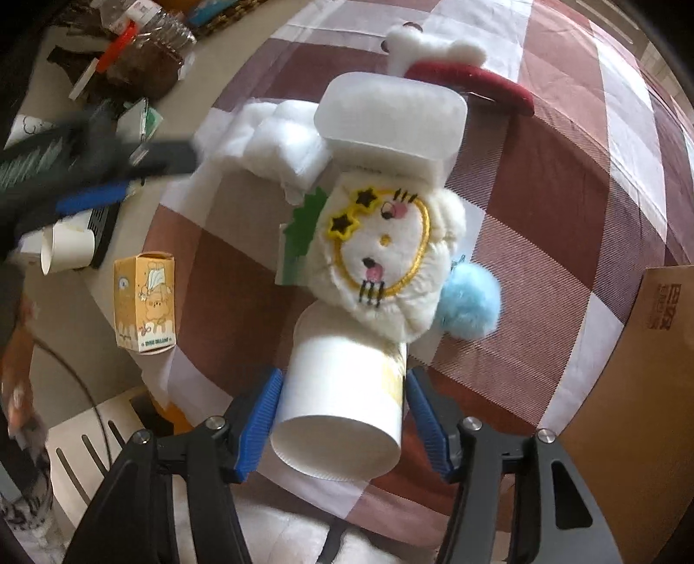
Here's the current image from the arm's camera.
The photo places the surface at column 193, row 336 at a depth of 21cm.
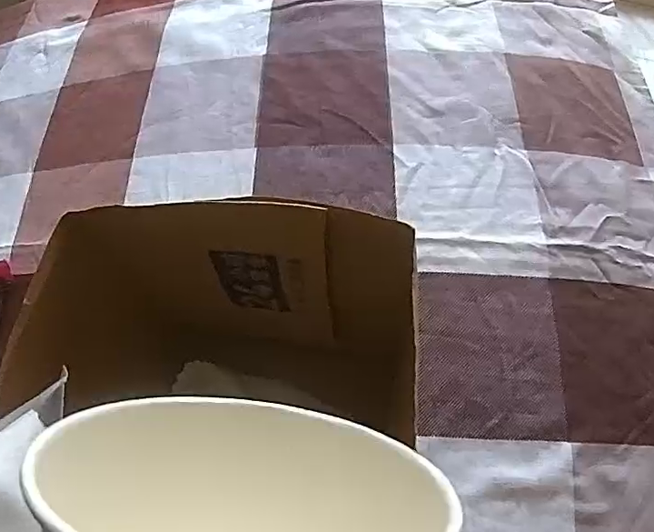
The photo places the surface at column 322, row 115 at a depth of 44cm.
